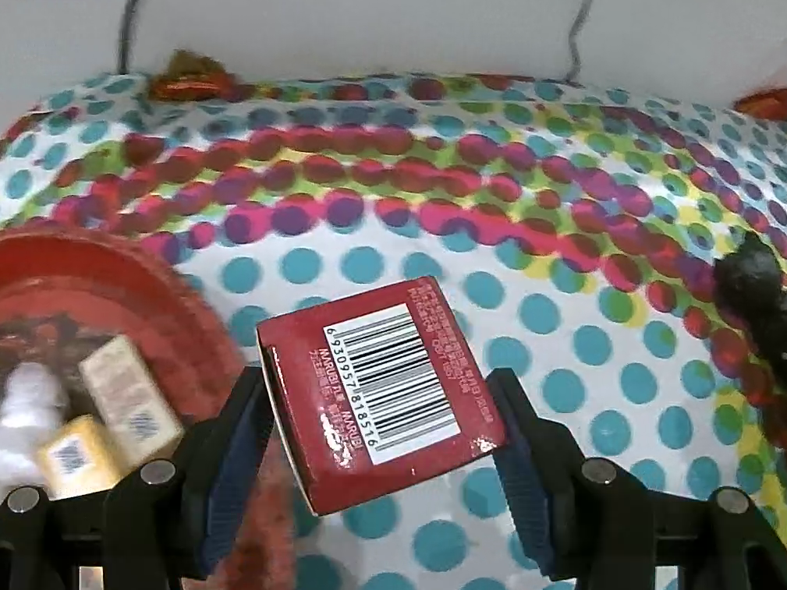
what is distance of the barcode at x=391, y=383 to the camera
Answer: 10.1 centimeters
Tell me how wide the barcode at x=391, y=383 is.
Answer: 2.0 centimeters
